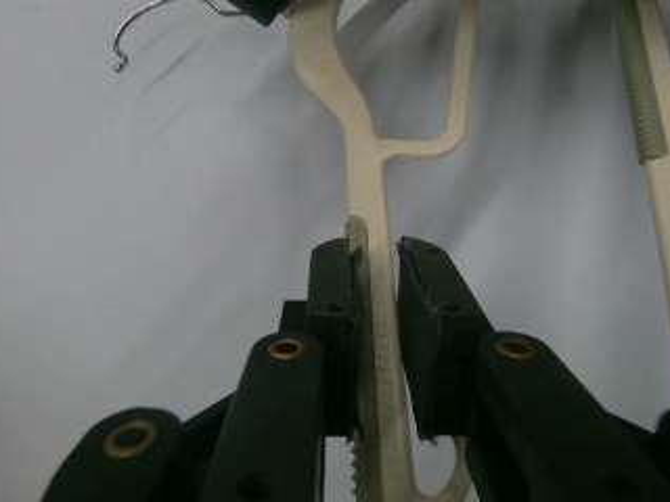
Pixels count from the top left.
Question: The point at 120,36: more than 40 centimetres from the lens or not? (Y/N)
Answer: N

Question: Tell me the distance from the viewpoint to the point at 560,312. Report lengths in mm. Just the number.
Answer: 146

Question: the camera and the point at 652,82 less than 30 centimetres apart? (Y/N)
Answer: Y

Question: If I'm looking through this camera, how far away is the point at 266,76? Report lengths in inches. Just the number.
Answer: 8.3

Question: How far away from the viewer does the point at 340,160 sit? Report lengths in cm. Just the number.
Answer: 18.6

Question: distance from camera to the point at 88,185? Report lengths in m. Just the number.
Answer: 0.203

